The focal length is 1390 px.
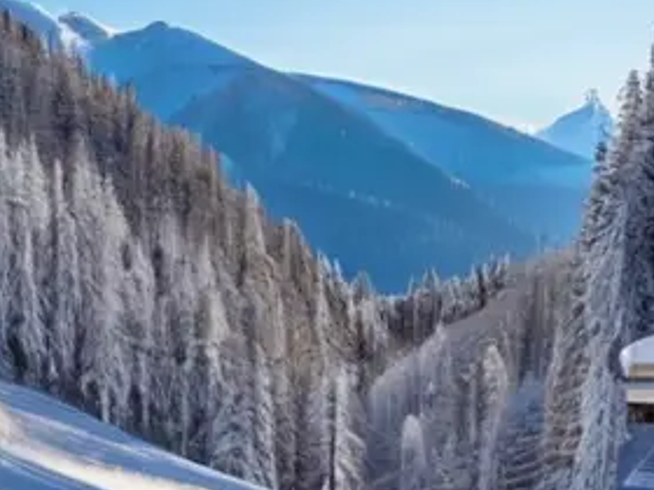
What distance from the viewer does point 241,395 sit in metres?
71.6

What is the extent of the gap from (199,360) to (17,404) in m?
30.6

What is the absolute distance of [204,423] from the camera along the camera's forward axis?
75357 millimetres

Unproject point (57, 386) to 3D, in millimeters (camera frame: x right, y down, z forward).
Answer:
(-13581, 7178, 69232)

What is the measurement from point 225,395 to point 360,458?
771 cm

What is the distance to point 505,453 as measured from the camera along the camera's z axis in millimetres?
70449

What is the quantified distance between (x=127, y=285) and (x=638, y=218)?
4701 centimetres

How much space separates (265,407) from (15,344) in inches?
512

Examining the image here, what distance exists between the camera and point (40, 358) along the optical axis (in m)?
69.5

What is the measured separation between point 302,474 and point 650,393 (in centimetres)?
6318

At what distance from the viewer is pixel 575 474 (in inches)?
1380

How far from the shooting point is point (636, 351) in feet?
49.9

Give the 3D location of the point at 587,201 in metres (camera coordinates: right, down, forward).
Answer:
(7.71, -1.29, 43.97)

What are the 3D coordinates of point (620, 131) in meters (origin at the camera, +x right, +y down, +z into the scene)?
(8.06, -3.17, 41.04)

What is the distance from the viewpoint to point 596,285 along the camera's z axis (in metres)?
35.3

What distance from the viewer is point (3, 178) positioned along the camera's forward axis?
72.7m

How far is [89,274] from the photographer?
245 ft

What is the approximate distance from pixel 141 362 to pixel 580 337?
130 ft
